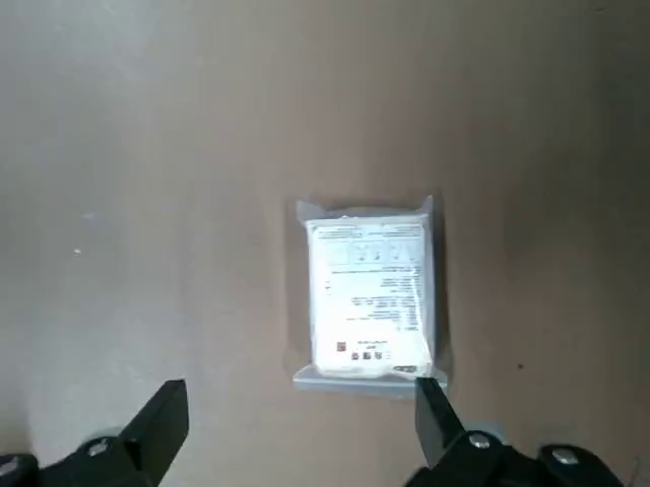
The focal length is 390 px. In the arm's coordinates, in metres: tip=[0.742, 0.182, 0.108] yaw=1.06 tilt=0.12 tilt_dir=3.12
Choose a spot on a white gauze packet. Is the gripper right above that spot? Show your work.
White gauze packet: pixel (371, 254)
Spot straight below the gripper: (320, 334)
Offset right in the picture ≈ 0.030 m
Offset up in the picture ≈ 0.048 m
Picture right, in the arm's axes = (cos(yaw), sin(yaw)) = (cos(1.06), sin(1.06)) = (0.489, 0.872)
Picture up, in the arm's axes = (-sin(yaw), cos(yaw)) = (-0.872, 0.489)
Move = offset right × picture right + offset up × picture up = 0.030 × (0.489, 0.872) + 0.048 × (-0.872, 0.489) = (-0.027, 0.050) m
Goal = tip + move = (0.742, 0.182) + (-0.027, 0.050) = (0.715, 0.232) m
Length of the move = √((-0.027)² + 0.050²) = 0.057 m
Lined up (within 0.02 m)? 0.057 ≥ 0.02, so no
